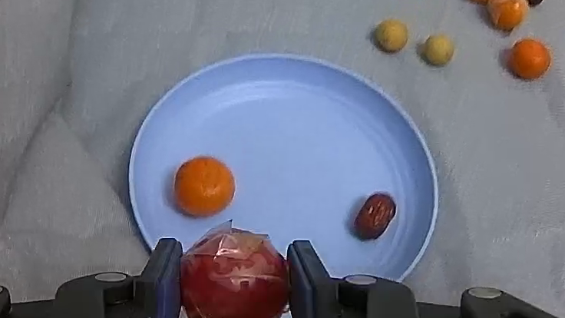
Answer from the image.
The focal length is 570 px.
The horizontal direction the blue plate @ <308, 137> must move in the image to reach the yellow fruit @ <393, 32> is right.
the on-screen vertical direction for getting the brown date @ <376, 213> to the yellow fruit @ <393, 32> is up
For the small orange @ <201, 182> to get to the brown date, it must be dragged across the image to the right.
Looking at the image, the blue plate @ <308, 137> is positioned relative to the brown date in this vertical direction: up.
